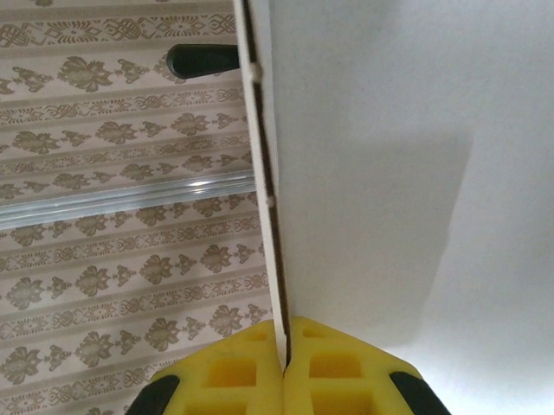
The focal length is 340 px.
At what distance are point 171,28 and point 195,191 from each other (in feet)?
1.40

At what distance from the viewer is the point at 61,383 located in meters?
0.65

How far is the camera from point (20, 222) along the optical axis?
29.78 inches

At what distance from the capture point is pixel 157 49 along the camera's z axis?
0.48m

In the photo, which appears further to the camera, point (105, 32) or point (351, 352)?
point (105, 32)

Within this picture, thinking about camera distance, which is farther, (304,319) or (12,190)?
(12,190)

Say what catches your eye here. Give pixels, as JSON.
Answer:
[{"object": "box panel", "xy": [389, 173]}]

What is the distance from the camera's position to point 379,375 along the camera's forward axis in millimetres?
62

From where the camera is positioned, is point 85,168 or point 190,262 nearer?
point 85,168

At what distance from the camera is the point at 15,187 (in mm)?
691

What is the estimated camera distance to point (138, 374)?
672 mm

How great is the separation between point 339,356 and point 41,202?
877 millimetres

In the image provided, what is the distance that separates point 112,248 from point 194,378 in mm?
796

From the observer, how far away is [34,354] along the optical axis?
26.26 inches

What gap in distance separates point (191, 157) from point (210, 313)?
1.127 feet

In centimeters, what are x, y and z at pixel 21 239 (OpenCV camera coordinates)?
(-58.1, 7.4, 75.1)

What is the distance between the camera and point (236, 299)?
29.65 inches

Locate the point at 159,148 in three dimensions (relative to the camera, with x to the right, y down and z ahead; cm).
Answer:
(-24.5, -12.1, 69.0)
